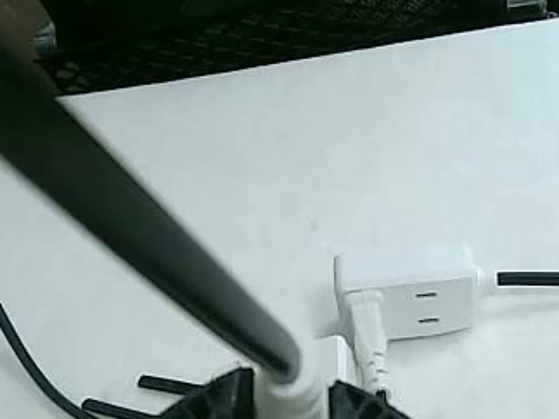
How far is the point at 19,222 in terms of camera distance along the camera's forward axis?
0.42 m

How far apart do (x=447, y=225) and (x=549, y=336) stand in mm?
71

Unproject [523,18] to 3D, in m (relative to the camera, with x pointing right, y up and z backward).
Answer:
(0.185, 0.144, -0.609)

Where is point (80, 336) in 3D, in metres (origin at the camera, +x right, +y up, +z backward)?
(-0.086, -0.055, -0.337)

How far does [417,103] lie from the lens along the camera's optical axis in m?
0.40

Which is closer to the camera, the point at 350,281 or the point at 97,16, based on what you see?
the point at 350,281

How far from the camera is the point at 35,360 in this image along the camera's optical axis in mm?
334

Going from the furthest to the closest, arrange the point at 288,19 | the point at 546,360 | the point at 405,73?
the point at 288,19 → the point at 405,73 → the point at 546,360

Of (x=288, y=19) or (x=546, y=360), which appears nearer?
(x=546, y=360)

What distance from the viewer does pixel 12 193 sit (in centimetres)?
44.2

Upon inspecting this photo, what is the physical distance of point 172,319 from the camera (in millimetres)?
330

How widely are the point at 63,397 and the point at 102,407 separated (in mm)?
20

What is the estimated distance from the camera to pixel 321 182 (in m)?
0.37

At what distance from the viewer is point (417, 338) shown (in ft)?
0.93

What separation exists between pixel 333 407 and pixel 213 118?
1.077ft

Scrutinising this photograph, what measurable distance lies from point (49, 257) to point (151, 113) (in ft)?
0.38

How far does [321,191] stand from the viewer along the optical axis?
0.36 metres
